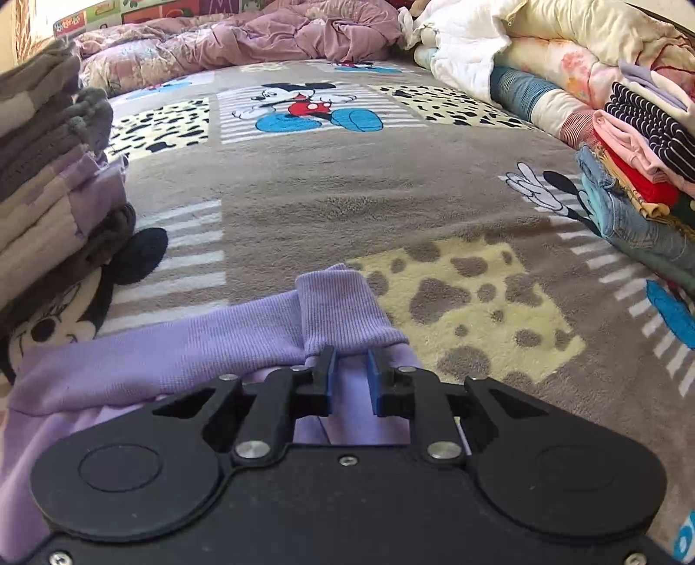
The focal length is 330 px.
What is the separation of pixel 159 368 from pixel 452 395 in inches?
5.21

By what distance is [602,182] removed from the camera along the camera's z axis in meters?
0.286

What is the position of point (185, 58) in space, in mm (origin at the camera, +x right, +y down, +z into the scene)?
(-529, -712, 761)

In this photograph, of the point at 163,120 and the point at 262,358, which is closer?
the point at 262,358

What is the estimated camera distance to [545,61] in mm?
485

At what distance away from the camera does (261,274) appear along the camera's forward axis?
20.5cm

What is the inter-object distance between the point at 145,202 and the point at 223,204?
88 millimetres

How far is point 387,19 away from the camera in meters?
0.880

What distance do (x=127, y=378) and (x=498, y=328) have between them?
216 mm

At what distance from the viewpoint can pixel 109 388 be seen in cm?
12.1

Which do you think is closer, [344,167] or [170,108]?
[344,167]

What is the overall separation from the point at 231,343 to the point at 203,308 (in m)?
0.045

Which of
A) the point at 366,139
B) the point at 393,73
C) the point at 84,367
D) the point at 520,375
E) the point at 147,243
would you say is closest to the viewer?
the point at 84,367

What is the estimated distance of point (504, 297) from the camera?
21.0cm

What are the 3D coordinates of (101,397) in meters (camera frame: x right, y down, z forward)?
(-0.124, 0.059, 0.118)

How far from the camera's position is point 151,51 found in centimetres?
72.5

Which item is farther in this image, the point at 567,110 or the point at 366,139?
the point at 567,110

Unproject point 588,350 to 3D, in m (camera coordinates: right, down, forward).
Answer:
(0.169, 0.050, 0.179)

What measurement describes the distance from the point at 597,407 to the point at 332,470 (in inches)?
7.57

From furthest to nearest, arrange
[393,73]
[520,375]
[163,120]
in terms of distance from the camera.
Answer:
1. [393,73]
2. [163,120]
3. [520,375]

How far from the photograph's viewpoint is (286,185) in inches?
11.13

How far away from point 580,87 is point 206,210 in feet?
2.290

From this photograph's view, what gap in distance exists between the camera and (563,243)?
0.264 m
